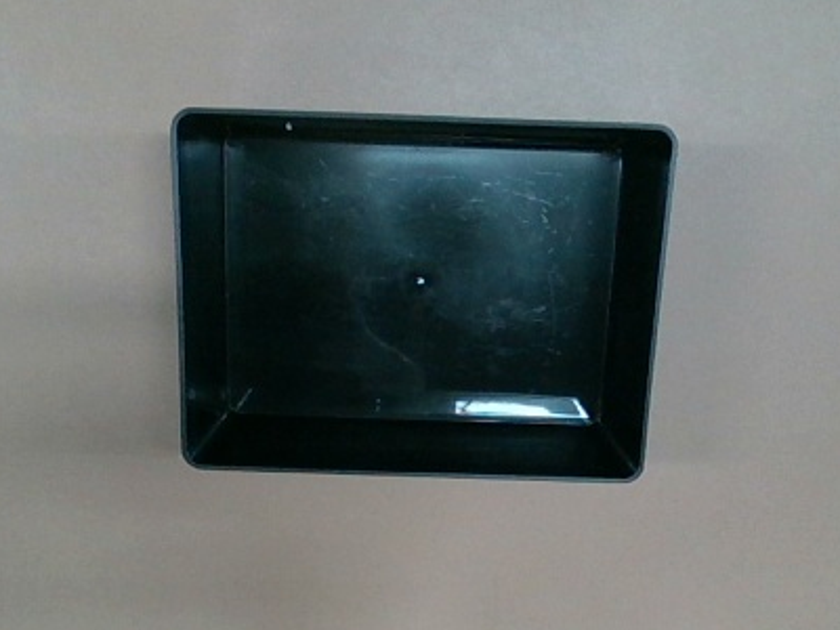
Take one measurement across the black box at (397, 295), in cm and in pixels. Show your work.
True size ≈ 32.9 cm
Opposite edges: (180, 288), (656, 305)
Size in pixels = sqrt((656 - 180)^2 + (305 - 288)^2) = 476 px
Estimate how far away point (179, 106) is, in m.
0.605
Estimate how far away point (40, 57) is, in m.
0.597
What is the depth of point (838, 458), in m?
0.662
